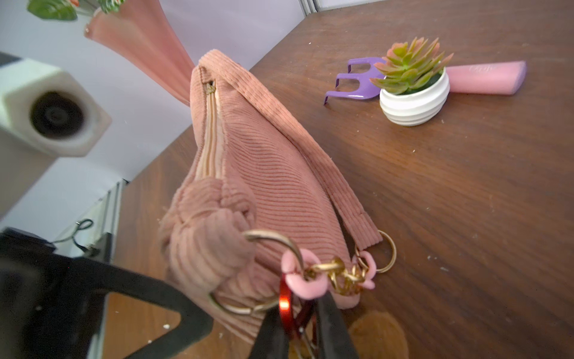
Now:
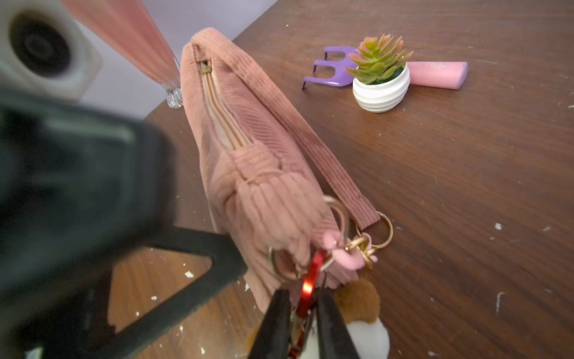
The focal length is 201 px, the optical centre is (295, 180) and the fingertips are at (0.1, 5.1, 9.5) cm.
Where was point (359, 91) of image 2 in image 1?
[388, 103]
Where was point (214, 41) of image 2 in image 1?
[216, 62]
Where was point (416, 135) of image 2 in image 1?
[460, 151]
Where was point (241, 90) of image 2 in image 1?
[241, 107]
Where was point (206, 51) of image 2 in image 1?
[211, 72]
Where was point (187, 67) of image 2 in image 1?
[194, 89]
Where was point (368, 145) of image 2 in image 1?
[400, 164]
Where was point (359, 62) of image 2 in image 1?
[387, 71]
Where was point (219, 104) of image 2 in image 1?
[215, 124]
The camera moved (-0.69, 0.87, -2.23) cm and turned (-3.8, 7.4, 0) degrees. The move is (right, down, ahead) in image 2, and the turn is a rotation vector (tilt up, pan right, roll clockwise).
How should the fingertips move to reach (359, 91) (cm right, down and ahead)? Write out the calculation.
Same point in image 1: (388, 103)
Lens distortion: small
Corrected for the turn = (388, 103) rotated by (3.8, -7.4, 0) degrees = (360, 92)
Shift in x = 360 - 359 = 1 px, too small to triangulate
Depth ≈ 23.9 cm
Right of the camera ≈ 7.6 cm
Down from the camera ≈ -9.8 cm
Offset = (right, down, depth) - fingertips = (7.6, -9.8, 23.9) - (0.1, 5.1, 9.5) = (7.5, -14.9, 14.4) cm
Between the fingers? no
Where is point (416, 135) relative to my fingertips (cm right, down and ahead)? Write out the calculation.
Same point in image 1: (460, 151)
Lens distortion: small
Corrected for the turn = (460, 151) rotated by (3.8, -7.4, 0) degrees = (422, 140)
Shift in x = 422 - 416 = 6 px, too small to triangulate
Depth ≈ 22.8 cm
Right of the camera ≈ 13.6 cm
Down from the camera ≈ -4.7 cm
Offset = (right, down, depth) - fingertips = (13.6, -4.7, 22.8) - (0.1, 5.1, 9.5) = (13.5, -9.8, 13.3) cm
Between the fingers? no
